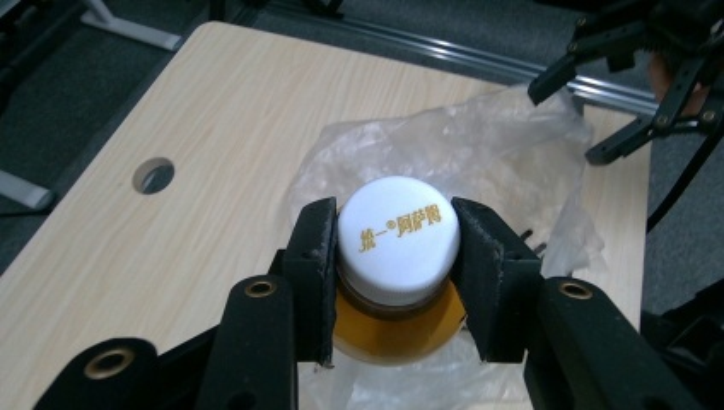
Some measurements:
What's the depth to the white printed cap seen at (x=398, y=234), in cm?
9.0

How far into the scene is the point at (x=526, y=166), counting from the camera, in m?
0.390

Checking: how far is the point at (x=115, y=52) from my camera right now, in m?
1.541

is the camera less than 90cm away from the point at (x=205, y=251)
yes

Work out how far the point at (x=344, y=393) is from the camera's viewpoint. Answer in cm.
31.6

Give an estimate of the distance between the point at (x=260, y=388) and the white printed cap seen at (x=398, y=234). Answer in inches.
2.0

